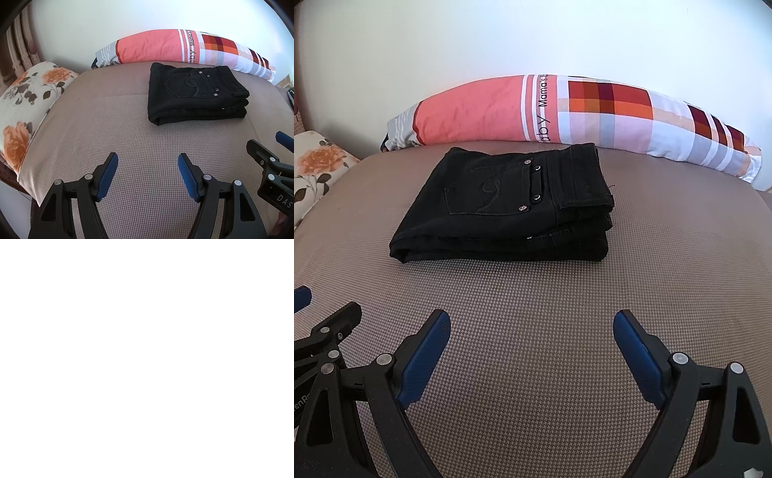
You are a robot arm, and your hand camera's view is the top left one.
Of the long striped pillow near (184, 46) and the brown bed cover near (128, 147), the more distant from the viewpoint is the long striped pillow.
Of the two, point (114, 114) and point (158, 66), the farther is point (158, 66).
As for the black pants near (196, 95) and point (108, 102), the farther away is point (108, 102).
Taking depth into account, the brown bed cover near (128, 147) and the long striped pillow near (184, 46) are 43.4 centimeters apart.
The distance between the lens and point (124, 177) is 17.5 centimeters.
